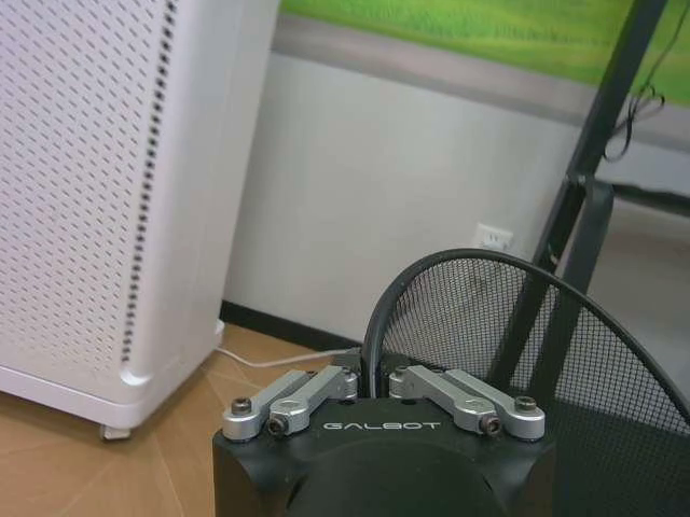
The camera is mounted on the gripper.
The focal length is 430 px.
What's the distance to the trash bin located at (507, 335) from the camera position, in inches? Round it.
36 inches
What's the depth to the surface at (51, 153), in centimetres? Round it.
54 centimetres
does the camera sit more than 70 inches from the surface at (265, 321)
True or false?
false
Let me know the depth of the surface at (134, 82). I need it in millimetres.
503 millimetres
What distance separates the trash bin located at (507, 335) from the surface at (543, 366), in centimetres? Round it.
18 centimetres
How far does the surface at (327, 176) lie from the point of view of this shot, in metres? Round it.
1.02 metres
